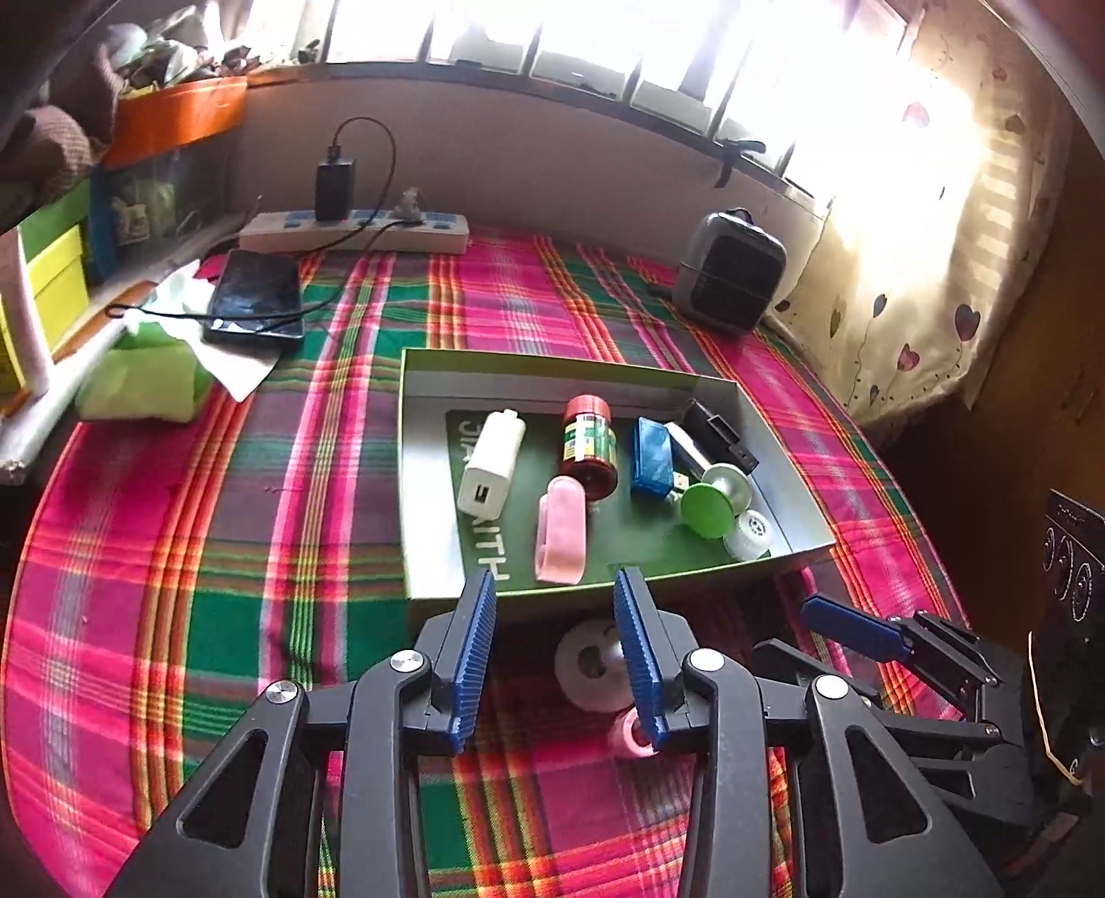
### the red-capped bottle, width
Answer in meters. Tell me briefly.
Close to 0.027 metres.

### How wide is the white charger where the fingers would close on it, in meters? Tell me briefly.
Looks like 0.020 metres.

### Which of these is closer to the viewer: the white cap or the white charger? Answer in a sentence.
The white charger is nearer the lens.

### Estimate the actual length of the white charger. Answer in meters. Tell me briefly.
0.053 metres or so.

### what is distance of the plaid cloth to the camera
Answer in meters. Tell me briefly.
Somewhere near 0.145 metres.

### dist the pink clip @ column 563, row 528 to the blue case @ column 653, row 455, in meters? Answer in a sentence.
They're about 0.089 metres apart.

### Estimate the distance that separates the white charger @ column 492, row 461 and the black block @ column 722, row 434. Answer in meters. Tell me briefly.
About 0.164 metres, straight-line.

